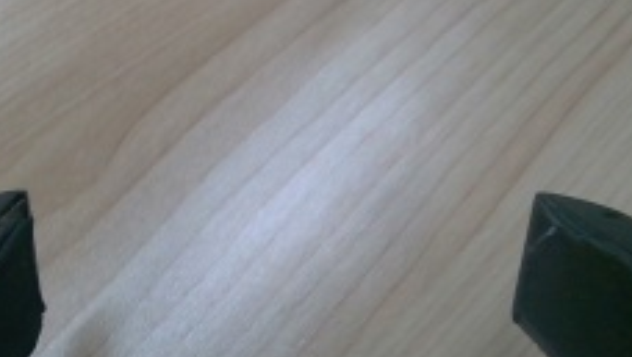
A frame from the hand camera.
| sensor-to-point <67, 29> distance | 15.3 centimetres |
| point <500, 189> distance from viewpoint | 14.6 centimetres |
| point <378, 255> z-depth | 13.4 centimetres |
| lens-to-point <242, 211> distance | 13.4 centimetres |
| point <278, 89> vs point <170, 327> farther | Point <278, 89> |
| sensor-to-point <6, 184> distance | 13.0 centimetres |
